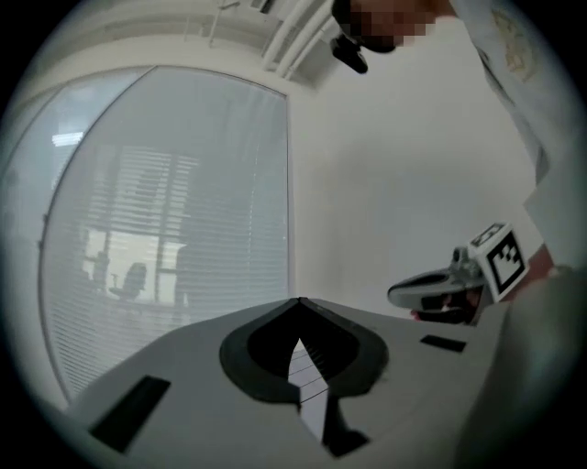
The distance between the lens and pixel [236, 111] is 55.7 cm.
The distance between the lens and pixel [231, 129] is 52.5 cm.
The distance between the lens and pixel [352, 225] is 64.4 cm.
The distance between the lens and pixel [278, 108] is 72.9 cm.
